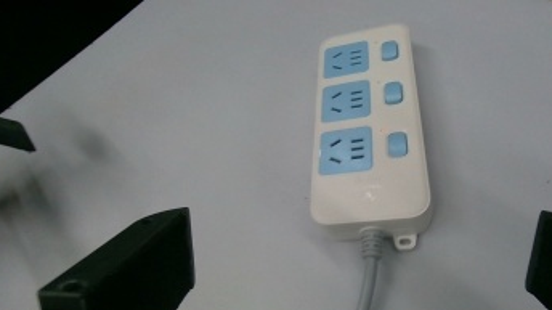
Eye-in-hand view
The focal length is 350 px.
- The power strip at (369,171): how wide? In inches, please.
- ~2.7 inches.
